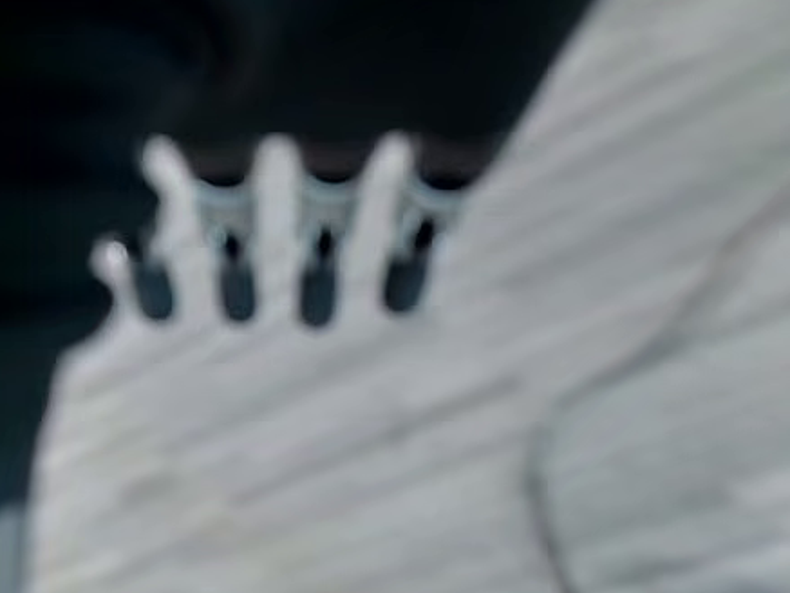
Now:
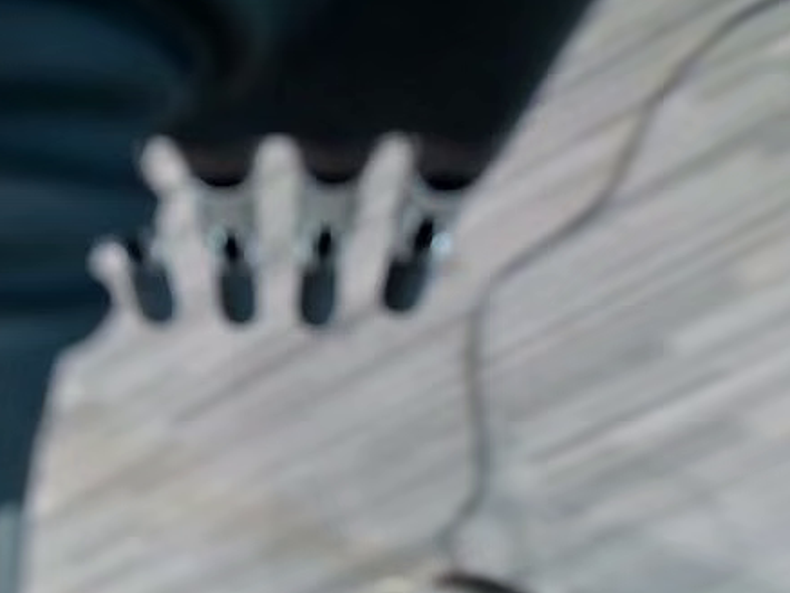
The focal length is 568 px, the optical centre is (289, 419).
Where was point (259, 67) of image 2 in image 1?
on the gripper
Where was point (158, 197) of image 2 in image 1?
on the gripper
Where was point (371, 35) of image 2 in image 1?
on the gripper
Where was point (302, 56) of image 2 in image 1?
on the gripper
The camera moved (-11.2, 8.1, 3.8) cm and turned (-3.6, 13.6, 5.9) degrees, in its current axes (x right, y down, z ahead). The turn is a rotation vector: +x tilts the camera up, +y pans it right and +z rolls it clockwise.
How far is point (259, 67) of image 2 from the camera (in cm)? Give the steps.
In image 1: it moves with the camera, so can't triangulate
Depth by eye: about 8.9 cm
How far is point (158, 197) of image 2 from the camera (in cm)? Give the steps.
In image 1: it moves with the camera, so can't triangulate
Depth by eye: about 9.4 cm
